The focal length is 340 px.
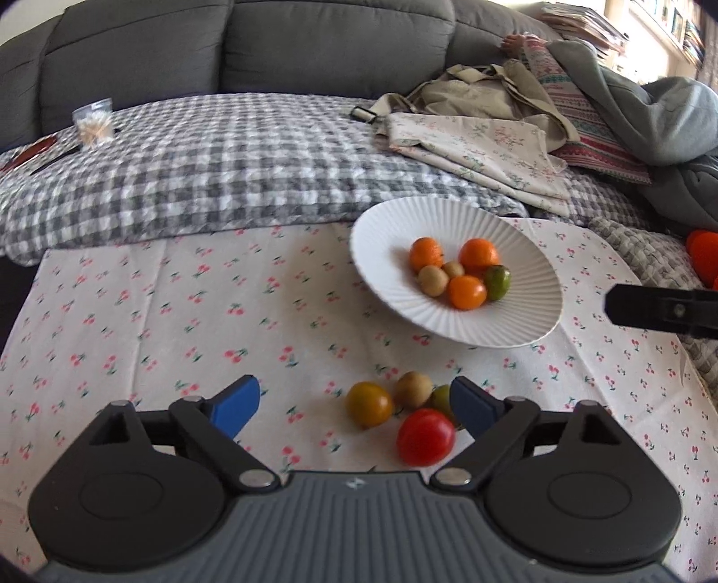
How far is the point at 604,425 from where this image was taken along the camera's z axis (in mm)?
69

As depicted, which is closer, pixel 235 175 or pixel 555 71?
pixel 235 175

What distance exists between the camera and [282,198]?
359 millimetres

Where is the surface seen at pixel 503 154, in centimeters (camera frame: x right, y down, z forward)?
(26.4, -26.1, 50.8)

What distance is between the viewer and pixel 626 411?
9.27 inches

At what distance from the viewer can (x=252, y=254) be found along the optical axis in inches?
13.03

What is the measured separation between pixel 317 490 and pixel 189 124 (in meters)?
0.59

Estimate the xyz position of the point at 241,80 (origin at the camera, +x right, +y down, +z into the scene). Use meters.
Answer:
(-0.276, -0.544, 0.655)

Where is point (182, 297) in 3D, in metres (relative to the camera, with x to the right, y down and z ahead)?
(-0.160, -0.004, 0.283)

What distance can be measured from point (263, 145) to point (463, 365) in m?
0.35

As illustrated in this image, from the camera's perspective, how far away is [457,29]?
2.221 feet

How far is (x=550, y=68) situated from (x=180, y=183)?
0.78 metres

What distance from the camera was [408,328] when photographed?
0.29 meters

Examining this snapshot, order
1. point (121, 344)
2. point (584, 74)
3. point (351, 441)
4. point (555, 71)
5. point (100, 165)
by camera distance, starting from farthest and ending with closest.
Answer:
point (555, 71) → point (584, 74) → point (100, 165) → point (121, 344) → point (351, 441)

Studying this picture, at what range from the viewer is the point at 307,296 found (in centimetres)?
29.9

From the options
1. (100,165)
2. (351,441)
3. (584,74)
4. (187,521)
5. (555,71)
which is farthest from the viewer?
(555,71)

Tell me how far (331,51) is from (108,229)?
0.65 metres

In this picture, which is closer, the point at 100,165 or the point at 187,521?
the point at 187,521

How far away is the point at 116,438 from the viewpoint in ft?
0.24

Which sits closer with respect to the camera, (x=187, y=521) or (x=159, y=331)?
(x=187, y=521)

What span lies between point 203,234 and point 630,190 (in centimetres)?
82.3

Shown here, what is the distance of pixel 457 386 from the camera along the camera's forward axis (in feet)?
0.42

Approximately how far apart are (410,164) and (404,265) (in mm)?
177
